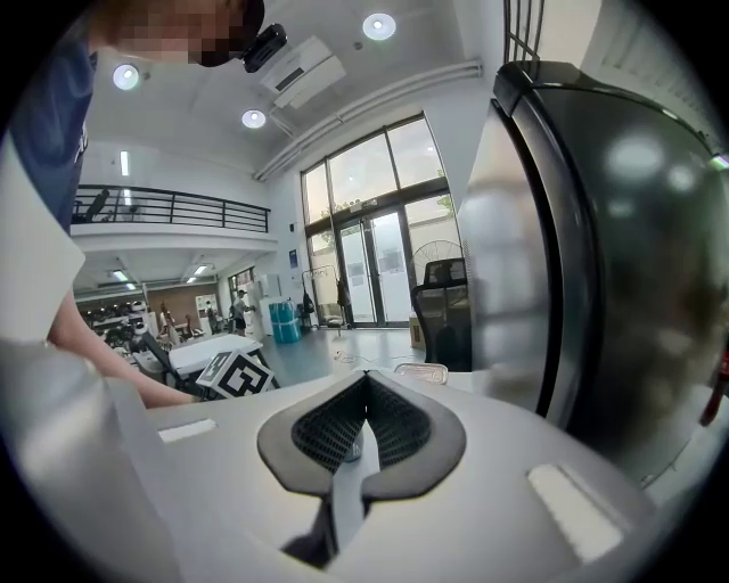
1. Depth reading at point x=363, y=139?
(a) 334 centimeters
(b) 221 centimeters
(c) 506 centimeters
a
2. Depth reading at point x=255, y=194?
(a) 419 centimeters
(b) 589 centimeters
a
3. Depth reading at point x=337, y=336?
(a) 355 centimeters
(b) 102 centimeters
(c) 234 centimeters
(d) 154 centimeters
a
